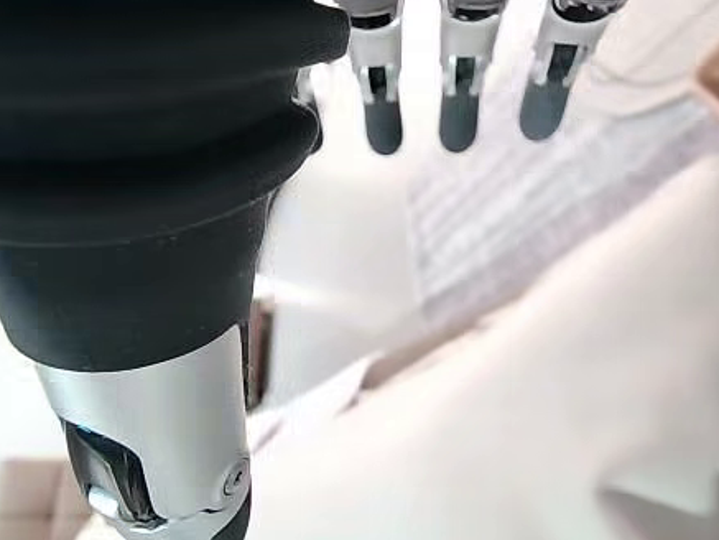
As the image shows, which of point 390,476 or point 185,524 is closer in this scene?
point 185,524

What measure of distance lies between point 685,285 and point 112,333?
0.426 m

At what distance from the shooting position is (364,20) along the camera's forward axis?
13.2 cm

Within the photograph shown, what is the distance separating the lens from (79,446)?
0.076 m

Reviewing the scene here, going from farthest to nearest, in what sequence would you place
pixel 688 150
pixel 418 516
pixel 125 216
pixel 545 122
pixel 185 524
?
pixel 688 150
pixel 418 516
pixel 545 122
pixel 185 524
pixel 125 216

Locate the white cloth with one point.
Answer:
(540, 414)

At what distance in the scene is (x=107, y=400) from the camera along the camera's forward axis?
2.69 inches

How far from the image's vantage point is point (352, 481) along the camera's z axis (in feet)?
1.587

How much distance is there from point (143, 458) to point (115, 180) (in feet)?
0.145

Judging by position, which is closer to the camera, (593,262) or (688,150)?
(593,262)

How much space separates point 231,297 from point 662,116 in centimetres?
84.0

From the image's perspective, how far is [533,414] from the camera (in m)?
0.372

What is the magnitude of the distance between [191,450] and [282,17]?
0.060 m

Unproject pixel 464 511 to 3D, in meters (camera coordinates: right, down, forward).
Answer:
(0.077, 0.173, 0.368)

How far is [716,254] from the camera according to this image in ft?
1.275

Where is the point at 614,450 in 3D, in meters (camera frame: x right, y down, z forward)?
(0.170, 0.119, 0.335)

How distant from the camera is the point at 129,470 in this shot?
77mm

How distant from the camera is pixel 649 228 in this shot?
42.8 centimetres
